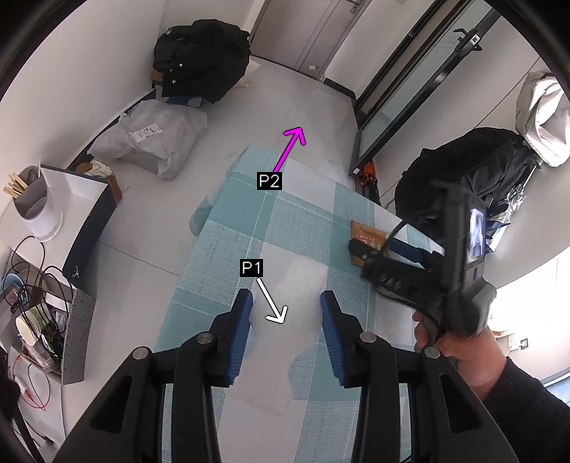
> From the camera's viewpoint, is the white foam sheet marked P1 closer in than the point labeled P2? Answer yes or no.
yes
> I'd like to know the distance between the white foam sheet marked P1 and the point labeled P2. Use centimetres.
about 118.8 cm
